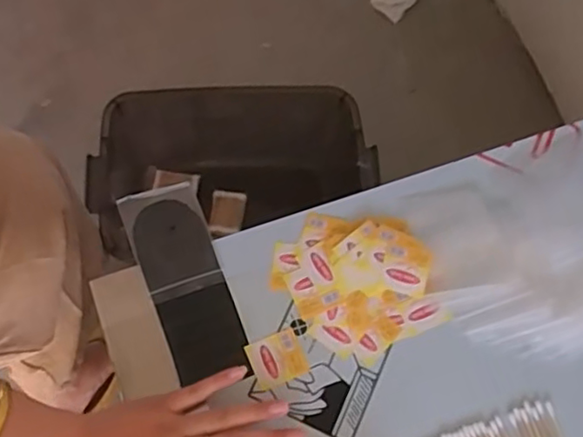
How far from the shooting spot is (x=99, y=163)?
86.1 cm

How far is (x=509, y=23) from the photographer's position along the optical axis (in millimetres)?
1210

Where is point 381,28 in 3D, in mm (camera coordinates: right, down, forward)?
(168, -355, 1216)

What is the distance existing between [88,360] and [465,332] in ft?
1.702

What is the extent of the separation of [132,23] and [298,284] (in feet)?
2.560

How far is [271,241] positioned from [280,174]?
0.533 m

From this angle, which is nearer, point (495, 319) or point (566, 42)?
point (495, 319)

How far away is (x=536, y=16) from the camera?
1184 mm

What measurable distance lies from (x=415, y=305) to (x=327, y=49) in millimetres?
768

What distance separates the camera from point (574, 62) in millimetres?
1150

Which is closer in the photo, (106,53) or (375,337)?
(375,337)

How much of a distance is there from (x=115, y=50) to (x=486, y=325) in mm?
851

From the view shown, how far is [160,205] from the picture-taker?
529mm

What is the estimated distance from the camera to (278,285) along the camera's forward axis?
518 mm

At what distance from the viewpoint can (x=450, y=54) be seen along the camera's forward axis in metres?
1.189

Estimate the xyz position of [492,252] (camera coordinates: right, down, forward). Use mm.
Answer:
(169, 30, 532)

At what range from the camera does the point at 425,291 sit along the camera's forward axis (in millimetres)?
521

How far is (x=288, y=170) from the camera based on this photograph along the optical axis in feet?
3.467

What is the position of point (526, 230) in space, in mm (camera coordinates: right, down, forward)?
(202, 11, 547)

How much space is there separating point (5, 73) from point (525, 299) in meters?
1.006

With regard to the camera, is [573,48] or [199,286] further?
[573,48]
